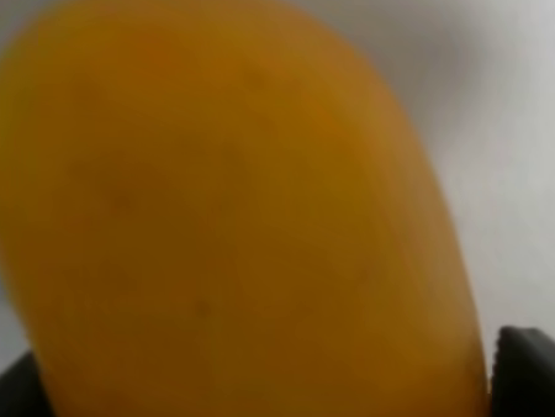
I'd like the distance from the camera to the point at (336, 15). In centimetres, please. 11.7
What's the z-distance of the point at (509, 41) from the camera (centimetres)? 12.1
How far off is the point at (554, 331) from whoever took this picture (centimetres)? 15.6
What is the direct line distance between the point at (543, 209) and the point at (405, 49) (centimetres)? 4.2
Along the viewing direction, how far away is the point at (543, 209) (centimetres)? 13.9
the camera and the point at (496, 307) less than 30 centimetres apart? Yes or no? yes
